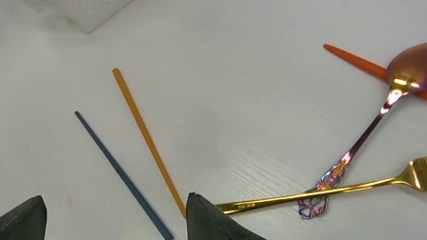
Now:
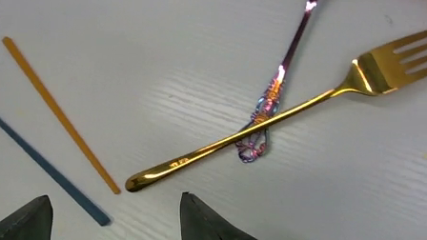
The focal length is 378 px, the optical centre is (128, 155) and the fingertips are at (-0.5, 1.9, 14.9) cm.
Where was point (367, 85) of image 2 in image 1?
[417, 182]
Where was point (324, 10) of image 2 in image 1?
[393, 118]
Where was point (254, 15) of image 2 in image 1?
[335, 107]
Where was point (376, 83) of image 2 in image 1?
[425, 183]
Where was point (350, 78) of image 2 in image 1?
[405, 174]
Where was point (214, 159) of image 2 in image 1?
[276, 210]
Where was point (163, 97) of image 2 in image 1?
[242, 150]
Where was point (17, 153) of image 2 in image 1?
[103, 165]
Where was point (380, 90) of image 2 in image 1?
out of view
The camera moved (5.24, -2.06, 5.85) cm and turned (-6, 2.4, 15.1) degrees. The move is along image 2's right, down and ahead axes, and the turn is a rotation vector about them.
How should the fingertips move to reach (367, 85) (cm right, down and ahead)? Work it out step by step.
Same point in image 1: (417, 182)
Lens distortion: too large to triangulate
Estimated depth ≈ 19.0 cm
Right of the camera ≈ 12.2 cm
Down from the camera ≈ -3.6 cm
Offset = (right, down, depth) - fingertips = (12.2, -3.6, 19.0) - (-0.5, 1.9, 14.9) = (12.7, -5.5, 4.1) cm
Would the fingertips close on that exact spot? no
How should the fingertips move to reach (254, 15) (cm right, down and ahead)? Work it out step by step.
Same point in image 1: (335, 107)
Lens distortion: small
With the camera's turn undone = (335, 107) rotated by (6, -2.4, -15.1) degrees = (295, 17)
Parallax in x = 295 - 254 = 41 px
Pixels from centre = 295 - 128 = 167 px
Depth = (focal length * move right - pixels from centre * move ahead) / parallax = (378 * 5.24 - 167 * 5.85) / 41 = (1980.72 - 976.95) / 41 = 1003.77 / 41 = 24.5 cm
Right of the camera = (x - centre x) * depth / focal length = (254 - 128) * 24.5 / 378 = 8.2 cm
Down from the camera = (y - centre y) * depth / focal length = (15 - 155) * 24.5 / 378 = -9.1 cm
Offset = (right, down, depth) - fingertips = (8.2, -9.1, 24.5) - (-0.5, 1.9, 14.9) = (8.7, -11.0, 9.6) cm
Would the fingertips close on that exact spot? no
